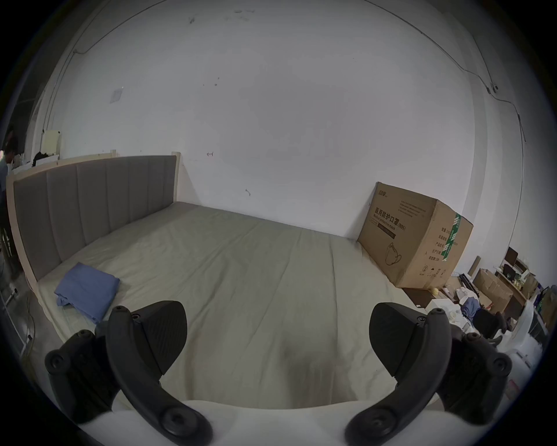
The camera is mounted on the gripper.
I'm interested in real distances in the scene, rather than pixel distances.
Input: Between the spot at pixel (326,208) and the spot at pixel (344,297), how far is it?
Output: Just about 74.8 cm.
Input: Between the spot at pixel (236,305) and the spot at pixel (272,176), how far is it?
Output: Just about 89.1 cm.
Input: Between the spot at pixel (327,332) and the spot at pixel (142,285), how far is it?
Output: Just about 57.9 cm.
